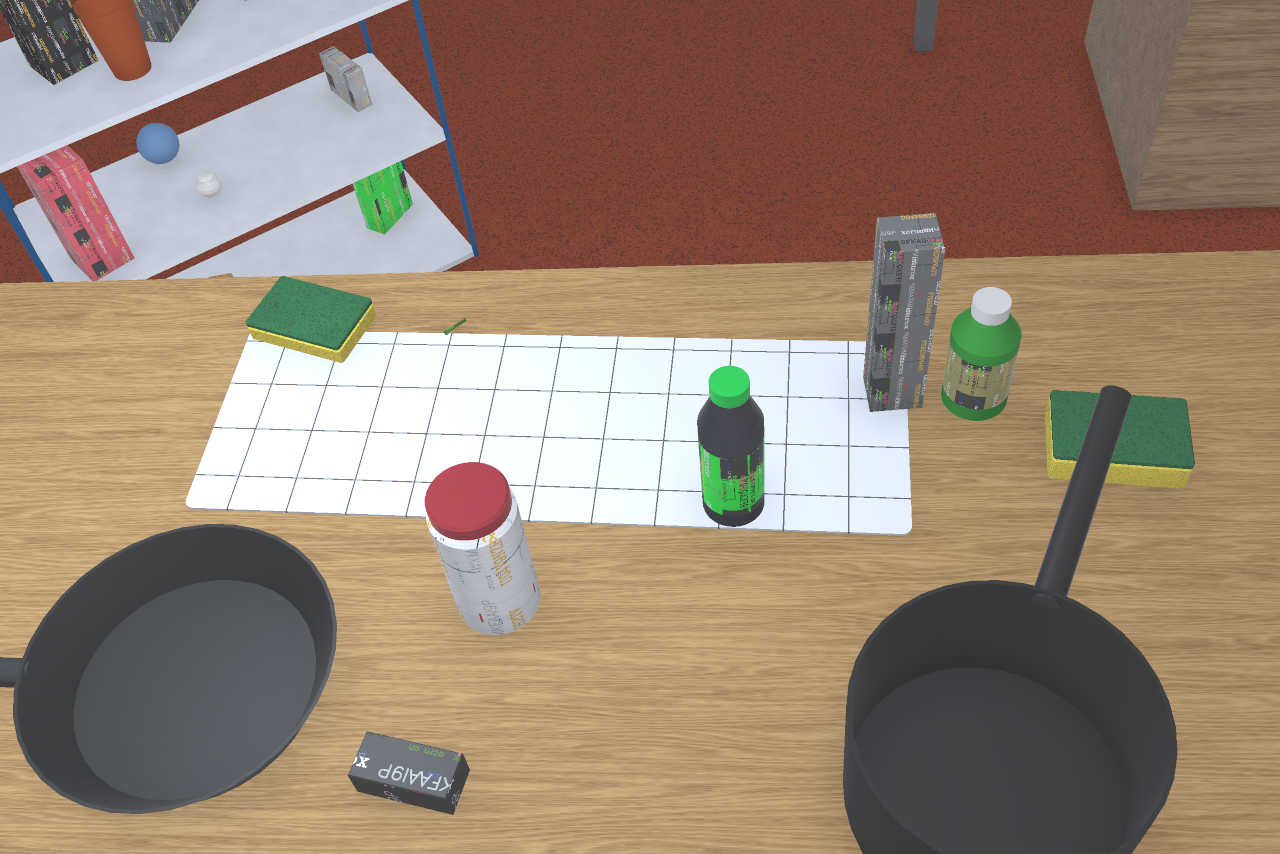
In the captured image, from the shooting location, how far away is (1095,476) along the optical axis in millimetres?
896

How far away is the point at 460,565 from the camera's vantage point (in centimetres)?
92.3

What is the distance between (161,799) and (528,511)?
350 mm

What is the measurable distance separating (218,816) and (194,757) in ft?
0.168

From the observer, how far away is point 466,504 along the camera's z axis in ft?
2.963

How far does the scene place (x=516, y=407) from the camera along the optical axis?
1144 mm

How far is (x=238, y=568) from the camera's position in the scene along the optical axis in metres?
1.046

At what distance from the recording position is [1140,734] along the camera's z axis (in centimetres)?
85.0

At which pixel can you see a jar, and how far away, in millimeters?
(482, 547), 905 millimeters

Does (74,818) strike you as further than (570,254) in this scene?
No

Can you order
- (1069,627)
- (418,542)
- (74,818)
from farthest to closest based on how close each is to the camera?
(418,542)
(74,818)
(1069,627)

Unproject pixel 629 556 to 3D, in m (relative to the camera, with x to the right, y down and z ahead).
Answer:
(-0.008, 0.104, 1.040)

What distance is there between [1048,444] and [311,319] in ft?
2.173

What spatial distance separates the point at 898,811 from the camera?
34.99 inches

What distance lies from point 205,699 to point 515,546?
27.4cm

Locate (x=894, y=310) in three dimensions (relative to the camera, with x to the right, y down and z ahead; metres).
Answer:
(0.199, -0.091, 1.012)

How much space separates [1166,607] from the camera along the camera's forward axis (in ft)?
3.197

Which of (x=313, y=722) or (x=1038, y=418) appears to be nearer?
(x=313, y=722)
